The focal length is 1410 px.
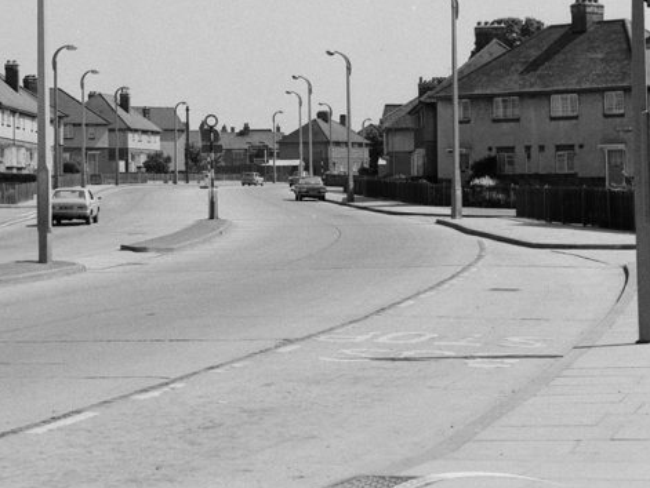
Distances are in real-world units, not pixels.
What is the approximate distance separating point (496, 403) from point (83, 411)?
312cm

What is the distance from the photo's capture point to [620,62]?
72159 mm

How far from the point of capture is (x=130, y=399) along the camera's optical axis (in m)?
11.0

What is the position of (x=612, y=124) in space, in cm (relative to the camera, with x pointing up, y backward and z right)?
(600, -7198, 1424)

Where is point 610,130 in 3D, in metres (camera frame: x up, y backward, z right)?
(5.74, -72.18, 14.21)

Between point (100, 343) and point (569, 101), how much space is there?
60.7m

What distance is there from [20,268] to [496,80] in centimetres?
5523

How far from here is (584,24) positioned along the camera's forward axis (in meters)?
76.9

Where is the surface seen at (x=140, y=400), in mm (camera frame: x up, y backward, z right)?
(-1222, -10975, -1440)

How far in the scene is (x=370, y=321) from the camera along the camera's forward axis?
17140 millimetres

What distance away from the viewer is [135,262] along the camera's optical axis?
97.3ft

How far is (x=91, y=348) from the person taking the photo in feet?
47.2

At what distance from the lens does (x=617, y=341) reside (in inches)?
578

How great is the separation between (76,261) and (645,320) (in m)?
17.5

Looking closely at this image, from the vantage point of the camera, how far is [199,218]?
53423mm

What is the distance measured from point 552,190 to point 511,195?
1997 cm

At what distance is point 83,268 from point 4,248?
9.65m

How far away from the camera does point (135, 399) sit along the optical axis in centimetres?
1103
